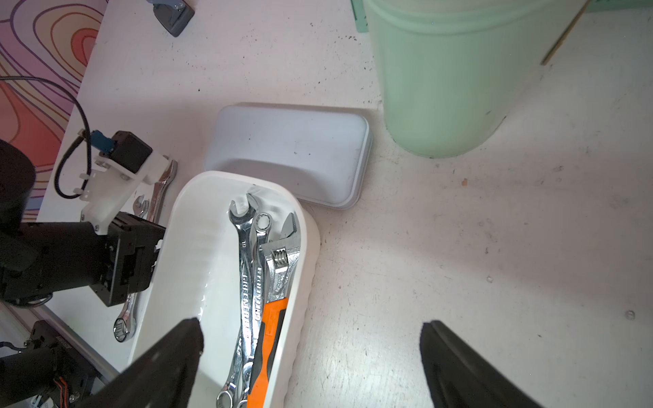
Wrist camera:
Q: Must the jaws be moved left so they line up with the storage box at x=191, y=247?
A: Yes
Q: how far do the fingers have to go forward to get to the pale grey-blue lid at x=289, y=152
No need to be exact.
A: 19 centimeters
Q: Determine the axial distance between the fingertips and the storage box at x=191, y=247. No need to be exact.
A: 15 centimeters
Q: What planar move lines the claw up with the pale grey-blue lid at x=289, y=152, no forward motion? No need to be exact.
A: 3 centimeters left, then 2 centimeters up
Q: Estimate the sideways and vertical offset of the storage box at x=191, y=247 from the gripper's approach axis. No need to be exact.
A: 15 centimeters left, then 7 centimeters down
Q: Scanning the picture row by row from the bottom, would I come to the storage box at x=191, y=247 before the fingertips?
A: No
